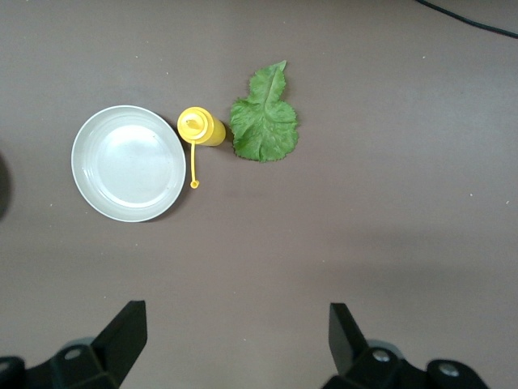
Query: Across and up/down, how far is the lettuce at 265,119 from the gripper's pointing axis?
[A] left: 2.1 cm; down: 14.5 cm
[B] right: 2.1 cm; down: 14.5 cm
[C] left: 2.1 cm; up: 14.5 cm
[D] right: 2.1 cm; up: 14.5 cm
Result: D
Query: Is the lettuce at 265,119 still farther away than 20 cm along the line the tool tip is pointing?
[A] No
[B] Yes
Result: B
